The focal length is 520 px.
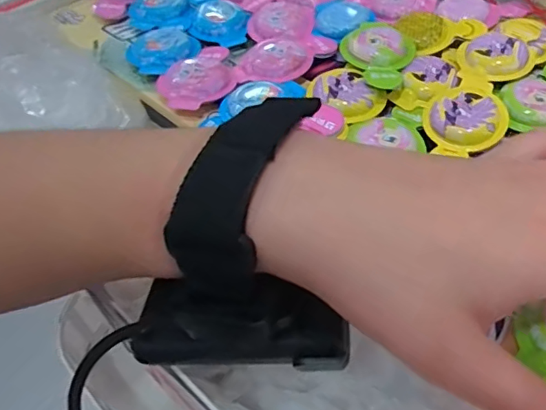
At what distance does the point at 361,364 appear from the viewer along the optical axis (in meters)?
0.24

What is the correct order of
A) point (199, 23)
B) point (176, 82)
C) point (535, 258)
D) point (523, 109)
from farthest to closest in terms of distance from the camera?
point (199, 23), point (176, 82), point (523, 109), point (535, 258)

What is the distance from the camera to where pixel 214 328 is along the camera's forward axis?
0.575 feet

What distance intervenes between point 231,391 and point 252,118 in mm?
128

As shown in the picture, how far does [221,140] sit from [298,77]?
15.8 centimetres

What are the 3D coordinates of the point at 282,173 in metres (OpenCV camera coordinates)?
(0.003, -0.009, 0.152)

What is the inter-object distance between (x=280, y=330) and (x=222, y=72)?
17.9 cm

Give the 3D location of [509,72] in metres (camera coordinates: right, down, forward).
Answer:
(0.134, -0.075, 0.272)

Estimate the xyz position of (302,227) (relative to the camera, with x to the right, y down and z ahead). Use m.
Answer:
(0.009, 0.006, 0.150)

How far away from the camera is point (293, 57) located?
0.31 meters

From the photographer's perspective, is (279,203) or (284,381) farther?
(284,381)

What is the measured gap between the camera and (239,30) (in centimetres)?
34.7

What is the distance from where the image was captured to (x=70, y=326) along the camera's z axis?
0.63 meters

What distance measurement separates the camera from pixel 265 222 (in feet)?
0.49

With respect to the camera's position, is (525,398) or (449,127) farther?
(449,127)

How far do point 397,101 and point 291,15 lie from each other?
0.11 m

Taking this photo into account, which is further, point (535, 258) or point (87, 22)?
point (87, 22)

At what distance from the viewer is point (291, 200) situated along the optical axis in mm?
150

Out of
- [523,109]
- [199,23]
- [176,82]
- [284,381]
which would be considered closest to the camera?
[284,381]

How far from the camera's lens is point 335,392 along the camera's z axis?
9.13 inches

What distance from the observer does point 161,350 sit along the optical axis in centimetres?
18.8

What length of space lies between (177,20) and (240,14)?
4.4 cm

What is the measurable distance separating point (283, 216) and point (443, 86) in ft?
0.56
